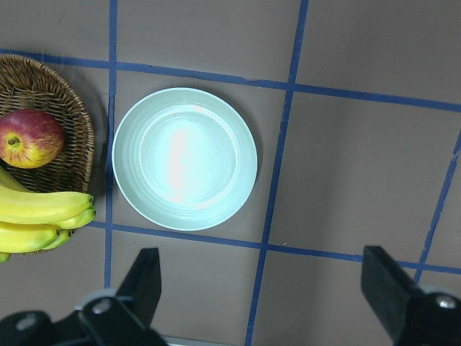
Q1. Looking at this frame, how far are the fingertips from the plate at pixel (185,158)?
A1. 12.9 inches

